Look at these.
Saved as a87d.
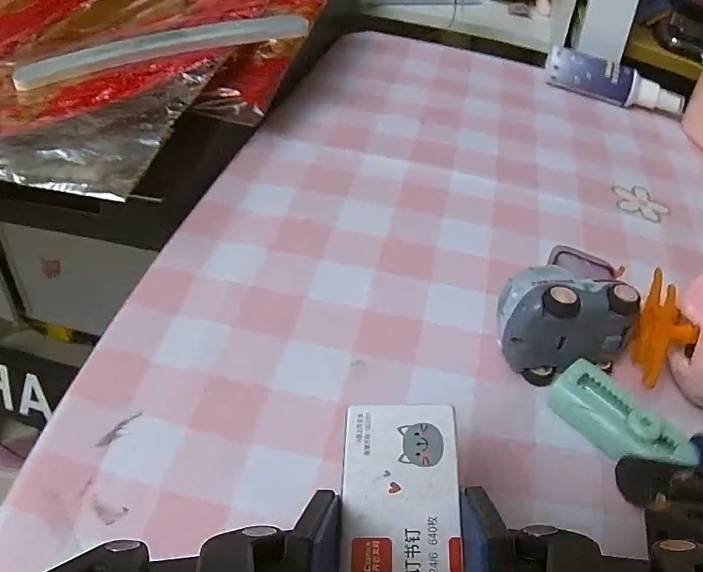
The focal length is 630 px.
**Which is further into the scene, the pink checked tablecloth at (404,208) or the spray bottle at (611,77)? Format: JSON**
{"estimate": "spray bottle"}

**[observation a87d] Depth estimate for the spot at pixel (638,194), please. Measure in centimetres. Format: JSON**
{"estimate_cm": 38.6}

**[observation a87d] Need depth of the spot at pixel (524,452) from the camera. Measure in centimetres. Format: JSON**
{"estimate_cm": 23.7}

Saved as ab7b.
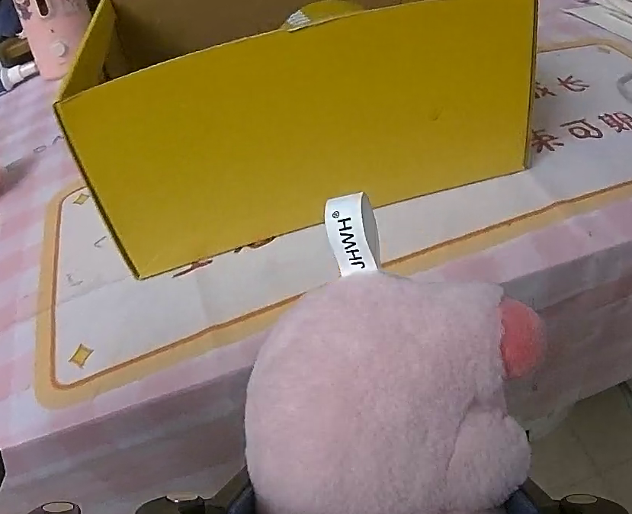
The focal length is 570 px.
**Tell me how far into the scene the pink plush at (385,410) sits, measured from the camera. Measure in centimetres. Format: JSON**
{"estimate_cm": 10.4}

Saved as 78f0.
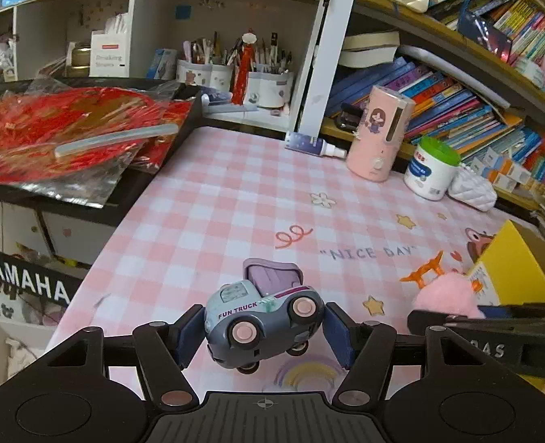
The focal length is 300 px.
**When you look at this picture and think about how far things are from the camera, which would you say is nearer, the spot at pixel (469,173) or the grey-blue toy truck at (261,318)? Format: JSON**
{"estimate": "grey-blue toy truck at (261,318)"}

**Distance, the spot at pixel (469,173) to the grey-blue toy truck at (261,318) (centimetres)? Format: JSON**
{"estimate_cm": 65.4}

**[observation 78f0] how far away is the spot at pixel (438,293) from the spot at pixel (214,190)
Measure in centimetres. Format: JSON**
{"estimate_cm": 31.9}

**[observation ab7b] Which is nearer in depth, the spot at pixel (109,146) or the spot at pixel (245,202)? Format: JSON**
{"estimate": "spot at pixel (109,146)"}

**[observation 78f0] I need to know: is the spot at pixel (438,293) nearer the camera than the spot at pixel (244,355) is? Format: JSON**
{"estimate": false}

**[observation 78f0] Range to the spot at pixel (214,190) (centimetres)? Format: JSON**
{"estimate_cm": 42.1}

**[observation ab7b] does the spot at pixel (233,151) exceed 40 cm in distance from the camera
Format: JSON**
{"estimate": false}

